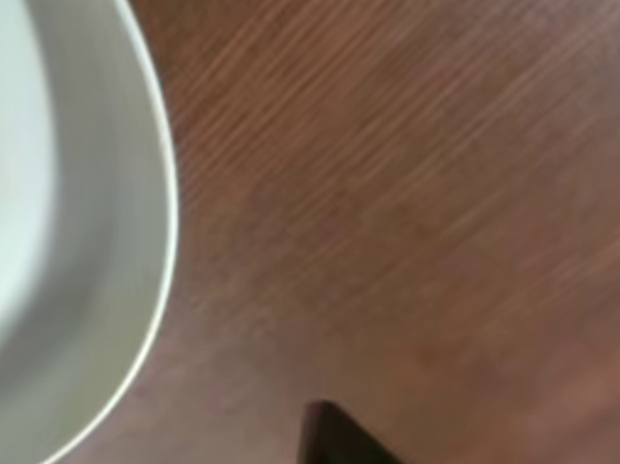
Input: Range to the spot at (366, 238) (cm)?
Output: Its depth is about 19.7 cm.
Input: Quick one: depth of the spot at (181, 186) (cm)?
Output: Its depth is about 17.7 cm.
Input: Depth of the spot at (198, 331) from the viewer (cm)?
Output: It's roughly 21.0 cm from the lens.
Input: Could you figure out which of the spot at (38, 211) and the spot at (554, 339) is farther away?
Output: The spot at (554, 339), it's more distant.
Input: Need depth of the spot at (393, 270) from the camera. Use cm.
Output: Roughly 20.6 cm.
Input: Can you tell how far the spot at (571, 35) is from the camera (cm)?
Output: The depth is 16.9 cm.
